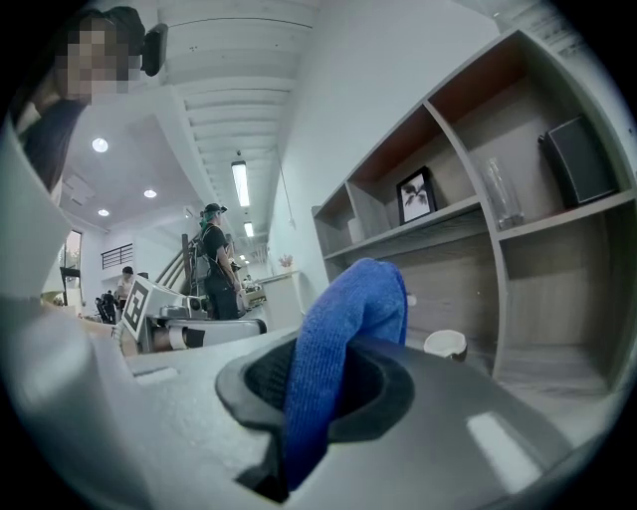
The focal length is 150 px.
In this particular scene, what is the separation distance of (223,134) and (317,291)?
7.455 ft

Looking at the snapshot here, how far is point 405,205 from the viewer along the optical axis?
1.293 feet

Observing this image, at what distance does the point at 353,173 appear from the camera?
1.393ft

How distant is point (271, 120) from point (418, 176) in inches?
82.16

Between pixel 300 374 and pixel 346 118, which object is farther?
pixel 346 118

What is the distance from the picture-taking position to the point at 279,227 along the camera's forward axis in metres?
2.589

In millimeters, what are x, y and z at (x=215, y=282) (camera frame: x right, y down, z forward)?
(-956, 267, 1208)

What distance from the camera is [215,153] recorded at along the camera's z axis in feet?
5.496

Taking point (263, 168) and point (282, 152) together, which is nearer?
point (282, 152)

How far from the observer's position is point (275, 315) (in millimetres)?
1315

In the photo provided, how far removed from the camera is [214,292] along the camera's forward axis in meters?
1.199

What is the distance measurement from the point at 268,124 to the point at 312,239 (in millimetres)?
1688

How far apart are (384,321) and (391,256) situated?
18.61 inches

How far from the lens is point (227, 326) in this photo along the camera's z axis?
0.127 meters

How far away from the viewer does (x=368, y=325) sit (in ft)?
0.313

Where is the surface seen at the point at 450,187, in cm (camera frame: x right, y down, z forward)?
(32.9, -16.5, 29.0)

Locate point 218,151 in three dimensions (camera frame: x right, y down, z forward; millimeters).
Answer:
(-1447, -1453, 1669)

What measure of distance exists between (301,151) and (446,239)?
1.333 meters

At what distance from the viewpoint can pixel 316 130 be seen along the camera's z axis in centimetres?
88.9

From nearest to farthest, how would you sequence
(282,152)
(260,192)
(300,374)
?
(300,374) → (282,152) → (260,192)

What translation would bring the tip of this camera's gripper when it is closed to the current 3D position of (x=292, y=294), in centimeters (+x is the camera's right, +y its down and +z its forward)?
(-25.5, 33.8, 128.6)

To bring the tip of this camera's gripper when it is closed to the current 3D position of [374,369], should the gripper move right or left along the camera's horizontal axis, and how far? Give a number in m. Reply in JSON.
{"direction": "right", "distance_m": 0.033}

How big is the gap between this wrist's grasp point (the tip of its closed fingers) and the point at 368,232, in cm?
39.2

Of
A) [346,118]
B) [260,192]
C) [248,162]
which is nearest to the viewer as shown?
[346,118]

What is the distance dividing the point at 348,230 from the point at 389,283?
0.642 m

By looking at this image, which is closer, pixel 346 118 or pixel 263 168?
pixel 346 118

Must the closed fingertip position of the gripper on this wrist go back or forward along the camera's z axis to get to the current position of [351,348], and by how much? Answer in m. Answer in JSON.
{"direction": "back", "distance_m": 0.031}
